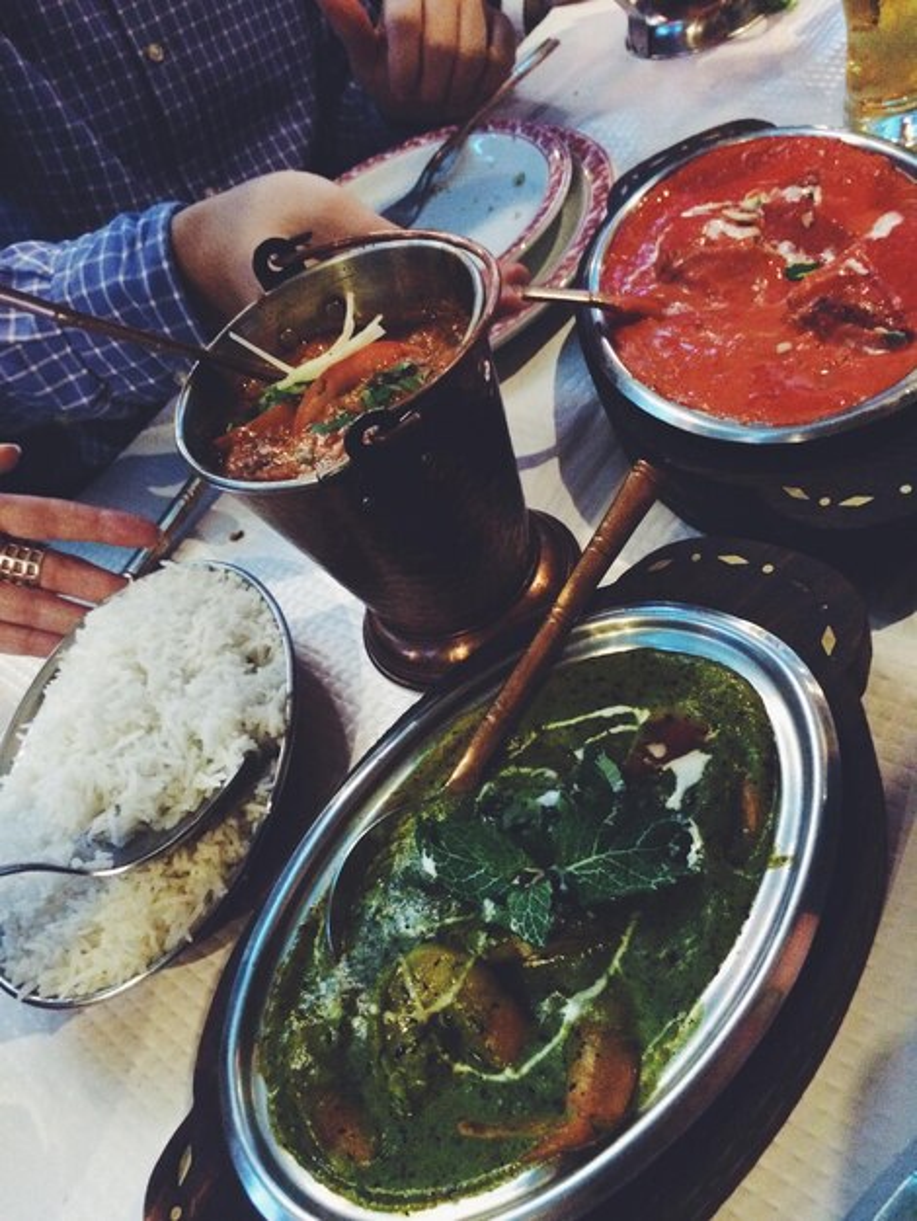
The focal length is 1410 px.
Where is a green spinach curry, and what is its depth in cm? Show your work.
Position in the image: (527, 935)
Edge pixels: (324, 1181), (742, 681)
Apparent span = √((742 − 324)² + (1181 − 681)²) = 652 px
Real span ≈ 18.2 cm
Distance from the camera = focal length × real span ÷ apparent span = 1410 × 18.2 ÷ 652 = 39.4 cm
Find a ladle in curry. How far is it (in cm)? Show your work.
Position in the image: (516, 681)
Edge pixels: (328, 943), (660, 471)
Apparent span = √((660 − 328)² + (943 − 471)²) = 577 px
Real span ≈ 18.4 cm
Distance from the camera = focal length × real span ÷ apparent span = 1410 × 18.4 ÷ 577 = 45.0 cm
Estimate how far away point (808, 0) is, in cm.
69.9
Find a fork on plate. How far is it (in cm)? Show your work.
Position in the image: (457, 141)
Edge pixels: (391, 221), (547, 39)
Apparent span = √((547 − 391)² + (221 − 39)²) = 240 px
Real span ≈ 12.2 cm
Distance from the camera = focal length × real span ÷ apparent span = 1410 × 12.2 ÷ 240 = 71.7 cm
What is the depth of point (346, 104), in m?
0.90
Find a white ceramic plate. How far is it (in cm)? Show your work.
Position in the image: (478, 184)
Edge pixels: (338, 180), (568, 184)
Apparent span = √((568 − 338)² + (184 − 180)²) = 230 px
Real span ≈ 11.2 cm
Distance from the camera = focal length × real span ÷ apparent span = 1410 × 11.2 ÷ 230 = 68.7 cm
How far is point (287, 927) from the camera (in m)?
0.44
